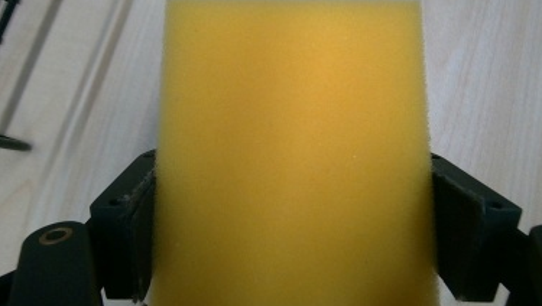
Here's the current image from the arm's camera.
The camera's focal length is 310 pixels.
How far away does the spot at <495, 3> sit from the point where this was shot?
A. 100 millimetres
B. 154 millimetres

B

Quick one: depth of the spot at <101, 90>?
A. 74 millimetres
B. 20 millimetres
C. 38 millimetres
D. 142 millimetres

D

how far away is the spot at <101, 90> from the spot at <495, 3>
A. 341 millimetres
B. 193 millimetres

B

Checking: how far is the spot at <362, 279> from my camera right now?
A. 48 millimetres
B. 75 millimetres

B

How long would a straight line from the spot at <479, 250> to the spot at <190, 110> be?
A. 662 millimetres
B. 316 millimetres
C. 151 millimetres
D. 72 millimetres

D

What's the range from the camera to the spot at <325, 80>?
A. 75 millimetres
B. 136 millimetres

A

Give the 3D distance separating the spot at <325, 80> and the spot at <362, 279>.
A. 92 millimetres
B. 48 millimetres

B

